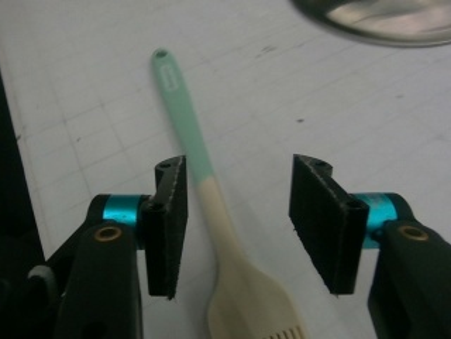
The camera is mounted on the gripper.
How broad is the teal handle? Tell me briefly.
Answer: Around 1.4 cm, I'd say.
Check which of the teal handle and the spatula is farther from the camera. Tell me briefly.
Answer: My answer is the teal handle.
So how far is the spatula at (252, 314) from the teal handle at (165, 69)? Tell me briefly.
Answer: About 15.0 cm, straight-line.
